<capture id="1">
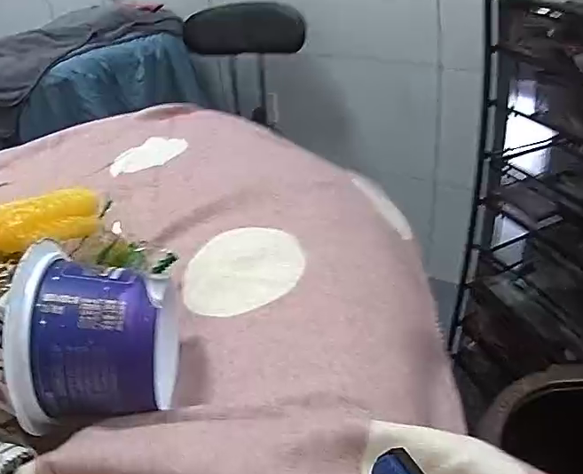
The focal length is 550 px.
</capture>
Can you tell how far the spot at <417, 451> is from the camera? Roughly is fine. Its depth is about 18 centimeters.
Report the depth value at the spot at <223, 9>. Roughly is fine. Somewhere near 127 centimeters.
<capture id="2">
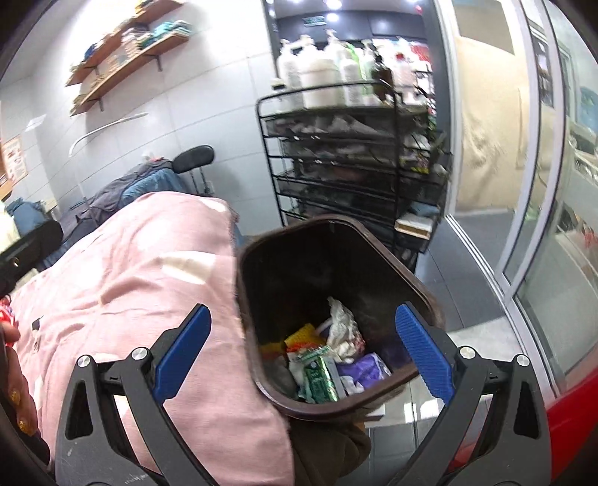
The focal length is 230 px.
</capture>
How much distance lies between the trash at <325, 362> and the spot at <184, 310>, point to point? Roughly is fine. Roughly 28 centimeters.
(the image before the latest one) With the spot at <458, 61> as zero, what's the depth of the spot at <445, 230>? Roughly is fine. About 22 centimeters further away.
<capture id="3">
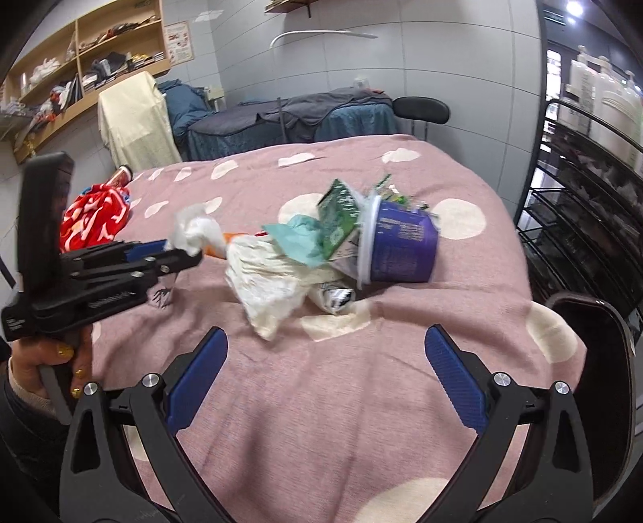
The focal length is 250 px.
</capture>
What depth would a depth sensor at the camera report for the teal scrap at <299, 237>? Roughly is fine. 22 centimeters, roughly.
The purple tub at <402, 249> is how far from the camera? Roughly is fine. Maybe 19 centimeters.
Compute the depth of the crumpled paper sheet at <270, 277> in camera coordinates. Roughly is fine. Roughly 19 centimeters from the viewpoint.
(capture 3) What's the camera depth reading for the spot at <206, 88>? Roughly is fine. I'd estimate 205 centimeters.
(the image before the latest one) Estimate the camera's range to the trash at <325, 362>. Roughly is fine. 37 centimeters or so.
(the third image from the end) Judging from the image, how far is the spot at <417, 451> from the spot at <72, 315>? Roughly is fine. Around 14 centimeters.
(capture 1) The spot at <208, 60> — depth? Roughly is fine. 136 centimeters.
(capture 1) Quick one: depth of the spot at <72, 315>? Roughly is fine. Roughly 21 centimeters from the viewpoint.
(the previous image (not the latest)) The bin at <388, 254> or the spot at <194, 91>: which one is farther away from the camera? The more distant is the spot at <194, 91>.
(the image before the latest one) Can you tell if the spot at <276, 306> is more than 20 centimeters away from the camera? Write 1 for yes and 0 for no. 1
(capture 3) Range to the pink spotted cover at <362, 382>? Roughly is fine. Close to 14 centimeters.
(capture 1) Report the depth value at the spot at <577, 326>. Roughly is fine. Its depth is about 67 centimeters.
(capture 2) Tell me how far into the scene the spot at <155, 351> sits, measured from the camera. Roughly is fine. The spot at <155, 351> sits about 7 centimeters away.
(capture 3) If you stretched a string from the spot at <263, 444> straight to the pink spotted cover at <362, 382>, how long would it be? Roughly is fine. Estimated: 7 centimeters.
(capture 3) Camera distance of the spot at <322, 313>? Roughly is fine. Roughly 21 centimeters from the viewpoint.
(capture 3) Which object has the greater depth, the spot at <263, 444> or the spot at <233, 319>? Looks like the spot at <233, 319>.
